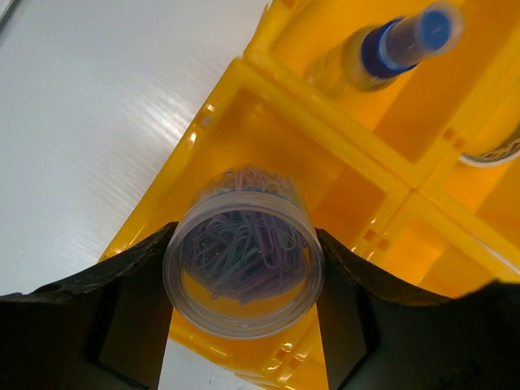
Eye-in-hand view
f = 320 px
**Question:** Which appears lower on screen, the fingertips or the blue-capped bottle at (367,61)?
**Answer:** the fingertips

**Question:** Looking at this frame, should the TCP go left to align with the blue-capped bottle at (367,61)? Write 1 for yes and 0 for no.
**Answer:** 0

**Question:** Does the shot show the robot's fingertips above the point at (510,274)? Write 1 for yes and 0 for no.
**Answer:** 1

